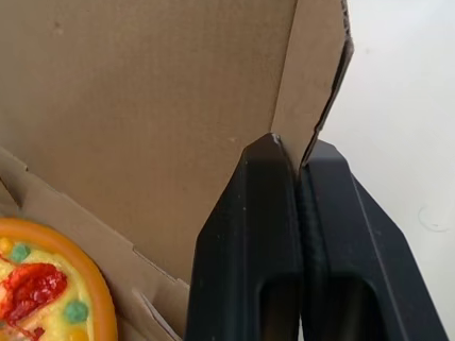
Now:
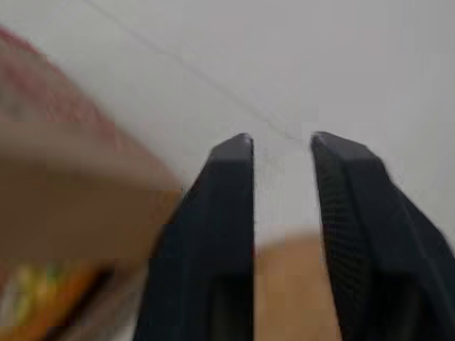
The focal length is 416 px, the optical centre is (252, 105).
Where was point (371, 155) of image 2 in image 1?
on the gripper
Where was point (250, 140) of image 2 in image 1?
on the gripper
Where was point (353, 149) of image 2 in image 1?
on the gripper
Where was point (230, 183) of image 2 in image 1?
on the gripper
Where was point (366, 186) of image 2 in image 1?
on the gripper
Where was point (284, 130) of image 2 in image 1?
hidden
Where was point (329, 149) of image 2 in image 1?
on the gripper
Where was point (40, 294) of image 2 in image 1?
out of view
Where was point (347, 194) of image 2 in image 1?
on the gripper
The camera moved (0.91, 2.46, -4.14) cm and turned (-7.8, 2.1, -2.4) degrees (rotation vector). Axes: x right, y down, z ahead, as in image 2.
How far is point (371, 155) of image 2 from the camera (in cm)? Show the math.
Same point in image 1: it moves with the camera, so can't triangulate
Estimated depth ≈ 7.7 cm
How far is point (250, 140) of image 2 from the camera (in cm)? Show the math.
Same point in image 1: it moves with the camera, so can't triangulate
Estimated depth ≈ 8.7 cm
